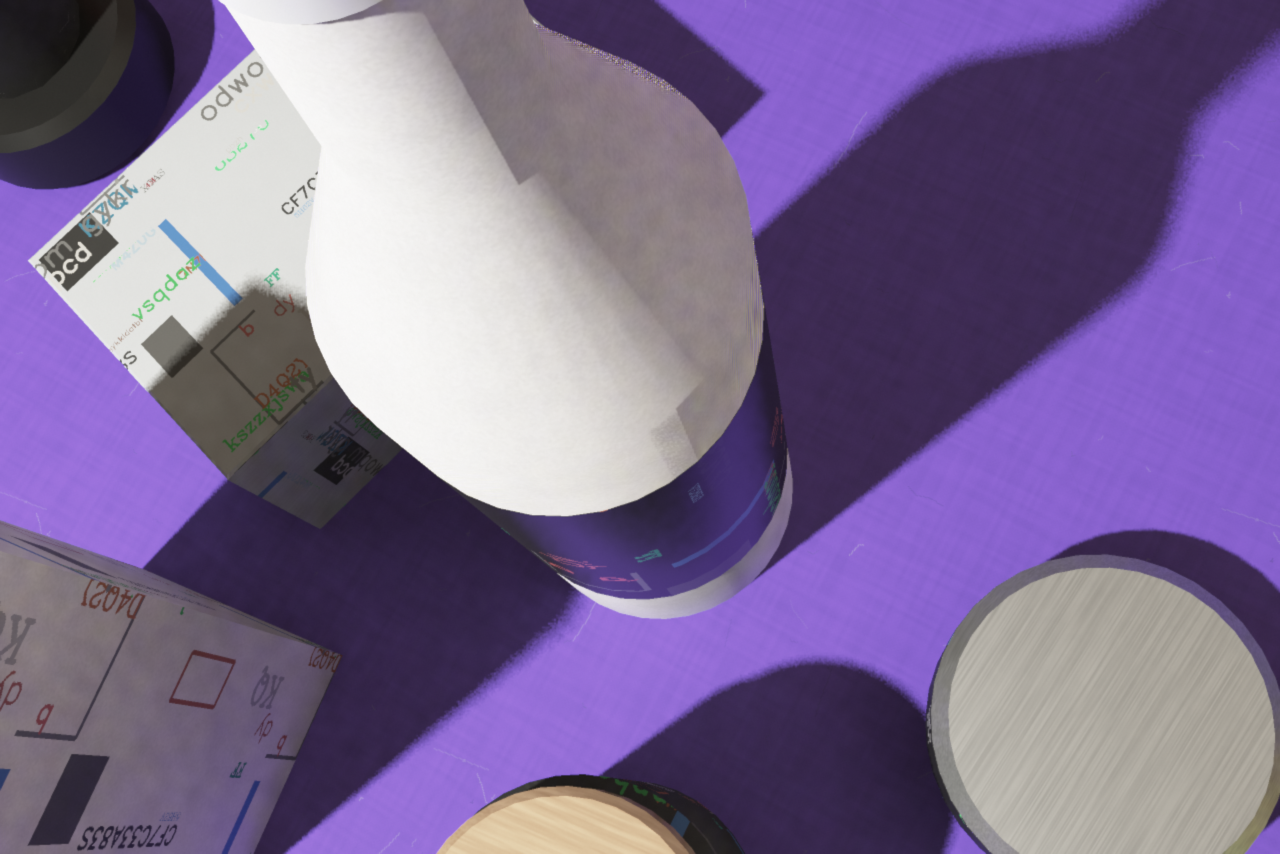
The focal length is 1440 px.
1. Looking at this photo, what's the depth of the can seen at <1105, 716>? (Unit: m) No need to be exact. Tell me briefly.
About 0.35 m.
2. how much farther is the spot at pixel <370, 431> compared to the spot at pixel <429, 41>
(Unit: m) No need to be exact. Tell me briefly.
0.25 m.
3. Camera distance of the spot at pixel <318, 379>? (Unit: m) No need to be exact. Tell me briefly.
Looks like 0.37 m.
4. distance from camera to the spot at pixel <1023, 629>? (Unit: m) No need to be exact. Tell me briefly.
Maybe 0.36 m.
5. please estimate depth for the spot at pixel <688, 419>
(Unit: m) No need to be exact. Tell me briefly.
About 0.24 m from the camera.
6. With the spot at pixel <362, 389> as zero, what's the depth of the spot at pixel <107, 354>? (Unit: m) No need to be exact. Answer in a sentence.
I'd say 0.22 m.
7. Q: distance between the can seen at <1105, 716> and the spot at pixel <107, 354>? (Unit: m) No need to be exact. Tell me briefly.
Straight line: 0.31 m.
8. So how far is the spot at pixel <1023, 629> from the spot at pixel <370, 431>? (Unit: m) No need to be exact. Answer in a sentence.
The distance is about 0.18 m.
